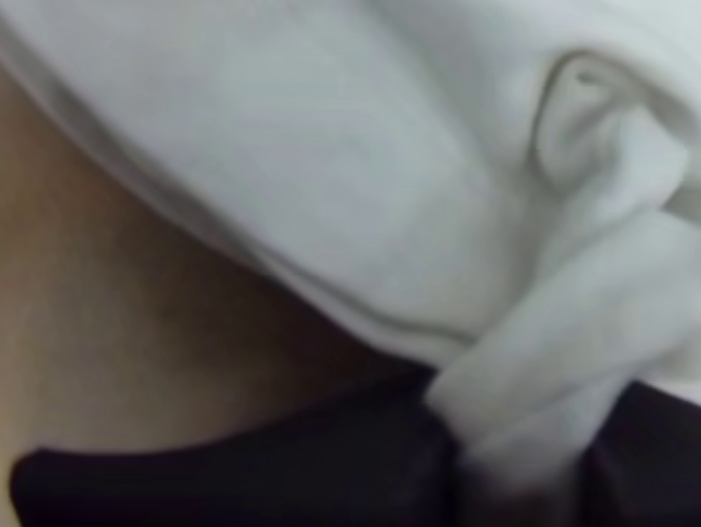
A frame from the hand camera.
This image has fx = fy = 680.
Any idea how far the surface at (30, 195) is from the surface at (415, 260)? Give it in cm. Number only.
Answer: 5.8
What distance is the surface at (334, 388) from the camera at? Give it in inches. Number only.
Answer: 4.6
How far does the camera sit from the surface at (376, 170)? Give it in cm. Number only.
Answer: 9.6
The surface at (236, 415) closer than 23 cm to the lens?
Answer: yes
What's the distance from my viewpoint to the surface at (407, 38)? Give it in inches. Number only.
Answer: 3.7
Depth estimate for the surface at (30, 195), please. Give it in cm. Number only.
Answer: 9.2
